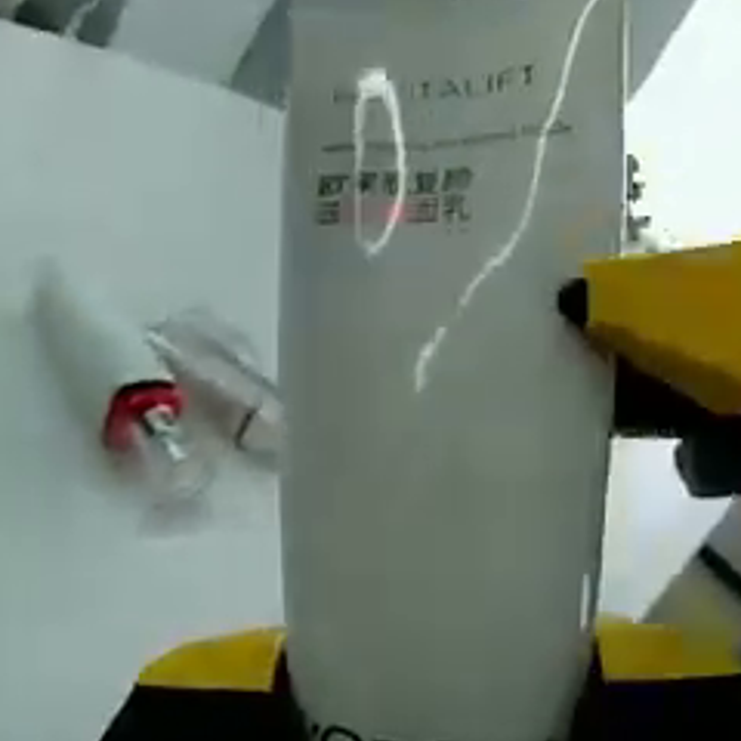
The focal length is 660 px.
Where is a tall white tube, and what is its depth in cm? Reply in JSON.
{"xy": [452, 134], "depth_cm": 8.1}
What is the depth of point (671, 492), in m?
0.65
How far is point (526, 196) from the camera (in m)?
0.08
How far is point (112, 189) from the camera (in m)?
0.54
